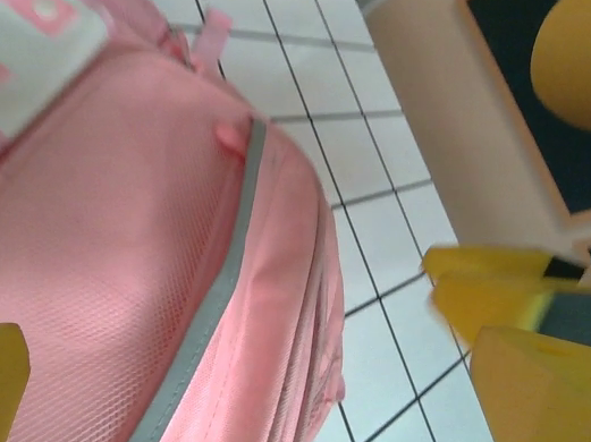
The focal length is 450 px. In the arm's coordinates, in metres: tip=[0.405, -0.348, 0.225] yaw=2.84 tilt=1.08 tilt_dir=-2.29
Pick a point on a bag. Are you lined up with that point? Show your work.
Bag: pixel (87, 193)
Where the gripper would land if it went straight down: (90, 375)
Error right in the picture ~ -0.009 m
Error up in the picture ~ 0.076 m
Picture right, in the arm's axes = (cos(yaw), sin(yaw)) = (cos(2.84), sin(2.84)) = (-0.955, 0.297)
Picture up, in the arm's axes = (-sin(yaw), cos(yaw)) = (-0.297, -0.955)
Move = error right * picture right + error up * picture up = -0.009 * (-0.955, 0.297) + 0.076 * (-0.297, -0.955) = (-0.014, -0.075) m
New position = tip + move = (0.405, -0.348) + (-0.014, -0.075) = (0.391, -0.423) m
Length of the move = sqrt((-0.014)**2 + (-0.075)**2) = 0.076 m
Lined up (within 0.02 m)? 0.076 >= 0.02, so no
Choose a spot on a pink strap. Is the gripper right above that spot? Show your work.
Pink strap: pixel (211, 41)
Where the gripper would land if it went straight down: (90, 375)
Error right in the picture ~ 0.109 m
Error up in the picture ~ 0.315 m
Picture right, in the arm's axes = (cos(yaw), sin(yaw)) = (cos(2.84), sin(2.84)) = (-0.955, 0.297)
Picture up, in the arm's axes = (-sin(yaw), cos(yaw)) = (-0.297, -0.955)
Move = error right * picture right + error up * picture up = 0.109 * (-0.955, 0.297) + 0.315 * (-0.297, -0.955) = (-0.198, -0.268) m
New position = tip + move = (0.405, -0.348) + (-0.198, -0.268) = (0.207, -0.616) m
Length of the move = sqrt((-0.198)**2 + (-0.268)**2) = 0.333 m
Lined up (within 0.02 m)? 0.333 >= 0.02, so no
